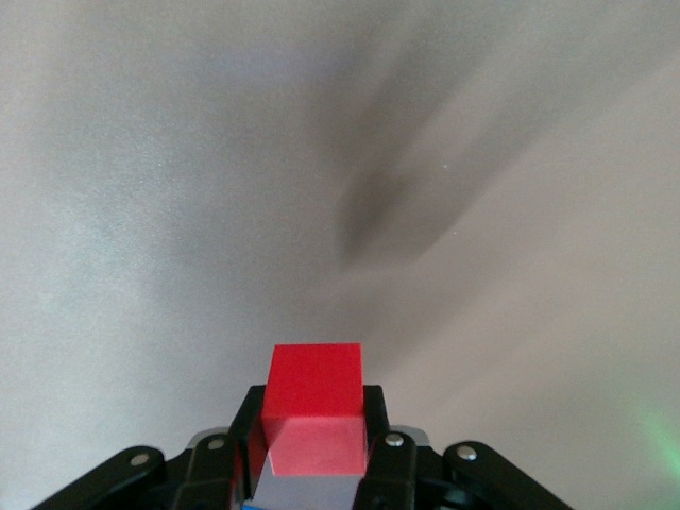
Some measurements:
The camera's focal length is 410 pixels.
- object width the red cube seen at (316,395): 34 mm
